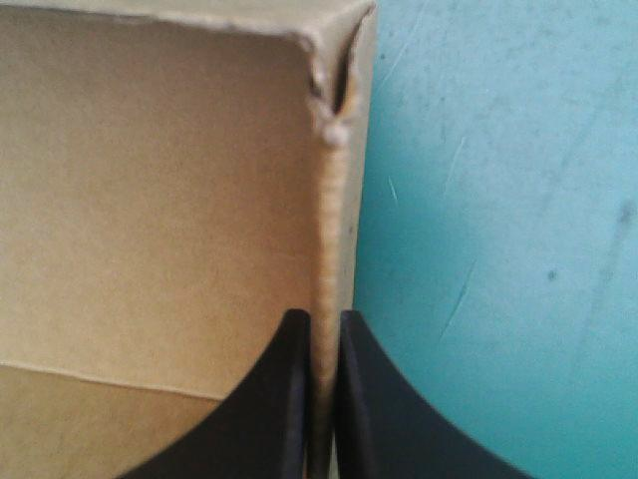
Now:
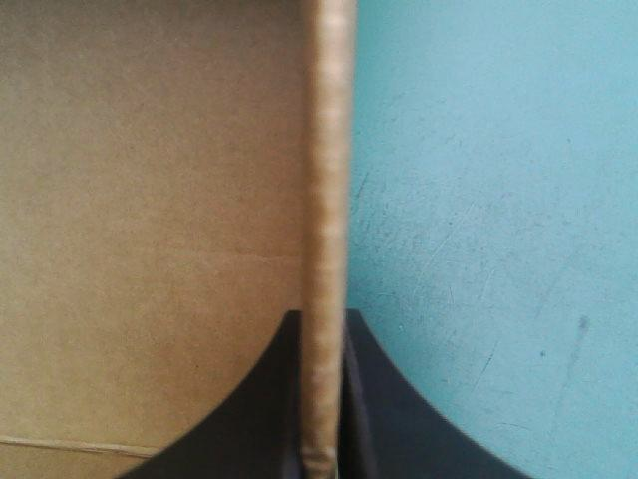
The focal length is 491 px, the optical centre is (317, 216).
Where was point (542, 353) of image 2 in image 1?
[552, 274]
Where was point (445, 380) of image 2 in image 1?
[392, 336]
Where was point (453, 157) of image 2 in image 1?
out of view
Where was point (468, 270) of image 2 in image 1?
[417, 149]
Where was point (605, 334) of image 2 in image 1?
out of view
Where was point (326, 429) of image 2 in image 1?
moved
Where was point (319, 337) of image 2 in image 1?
moved
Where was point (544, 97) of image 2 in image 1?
out of view
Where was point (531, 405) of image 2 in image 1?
[534, 357]
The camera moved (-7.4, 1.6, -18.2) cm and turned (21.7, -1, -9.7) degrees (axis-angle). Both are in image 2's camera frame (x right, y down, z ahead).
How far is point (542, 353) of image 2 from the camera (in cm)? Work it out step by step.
Same point in image 1: (552, 274)
Lens distortion: small
Corrected for the turn = (552, 274) rotated by (-21.7, 1, 9.7) degrees = (566, 532)
Shift in y = 532 - 353 = 179 px
Pixels from centre = 532 - 216 = 316 px
Depth = (focal length * move down - pixels from centre * move ahead) / shift = (491 * 1.6 - 316 * (-18.2)) / 179 = (785.6 - (-5751.2)) / 179 = 6536.8 / 179 = 36.5 cm
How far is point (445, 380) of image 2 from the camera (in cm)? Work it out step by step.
Same point in image 1: (392, 336)
Lens distortion: small
Corrected for the turn = (392, 336) rotated by (-21.7, 1, 9.7) degrees = (373, 580)
Shift in y = 580 - 380 = 200 px
Pixels from centre = 580 - 216 = 364 px
Depth = (focal length * move down - pixels from centre * move ahead) / shift = (491 * 1.6 - 364 * (-18.2)) / 200 = (785.6 - (-6624.8)) / 200 = 7410.4 / 200 = 37.1 cm
